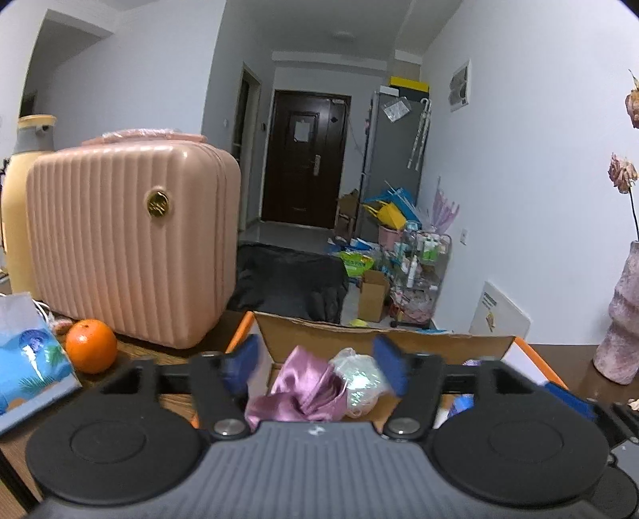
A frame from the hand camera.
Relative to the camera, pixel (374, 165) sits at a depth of 2.656 m.
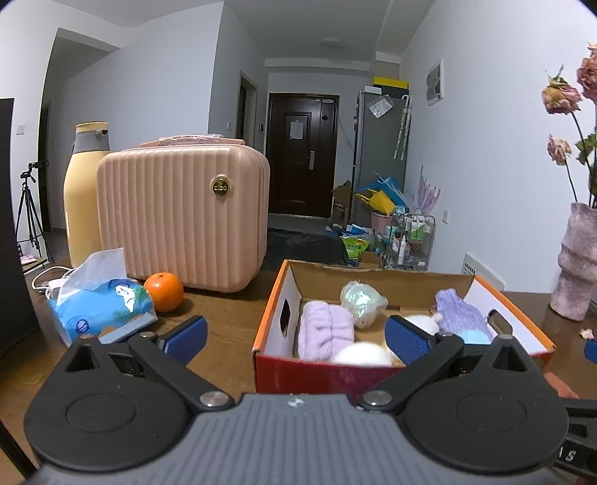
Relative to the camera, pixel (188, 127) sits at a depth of 2.402 m.
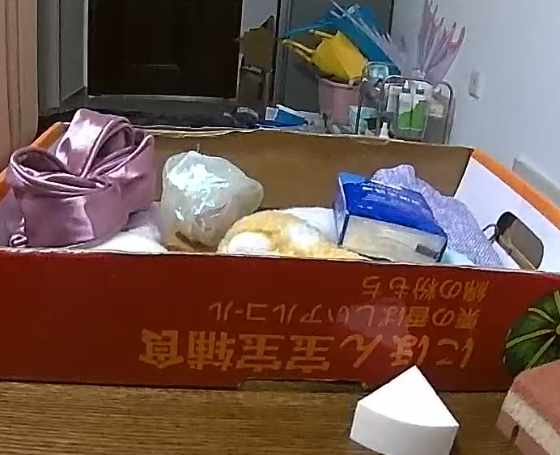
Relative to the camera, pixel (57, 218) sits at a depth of 0.259 m.
